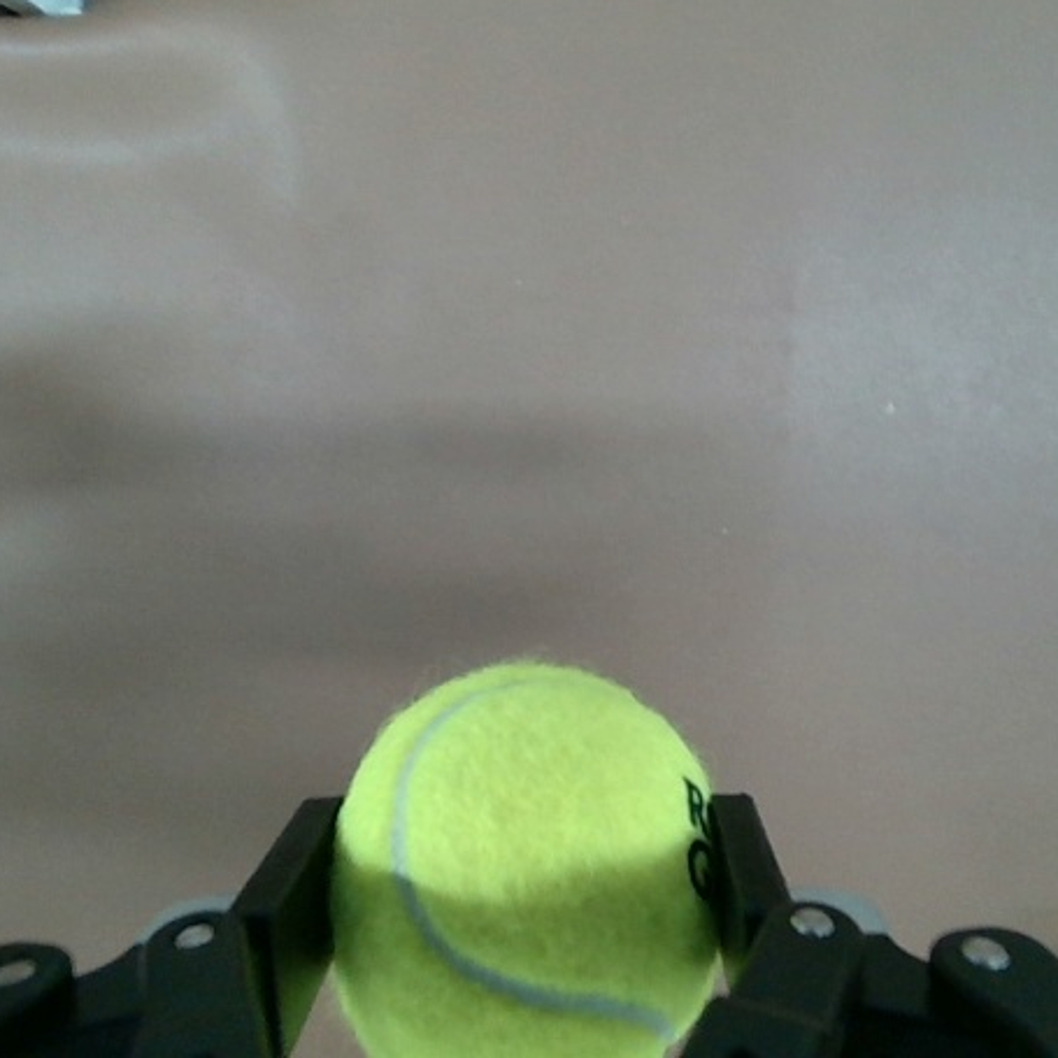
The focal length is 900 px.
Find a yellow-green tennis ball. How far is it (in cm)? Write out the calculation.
Location: (522, 849)
Endpoints: (336, 860), (708, 860)
Size in the image = 708 - 336 = 372 px
Actual size ≈ 5.7 cm
Distance = focal length × actual size / size in the image = 900 × 5.7 / 372 = 13.8 cm
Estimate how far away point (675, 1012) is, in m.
0.132
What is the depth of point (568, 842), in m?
0.131
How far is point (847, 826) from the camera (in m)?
0.500
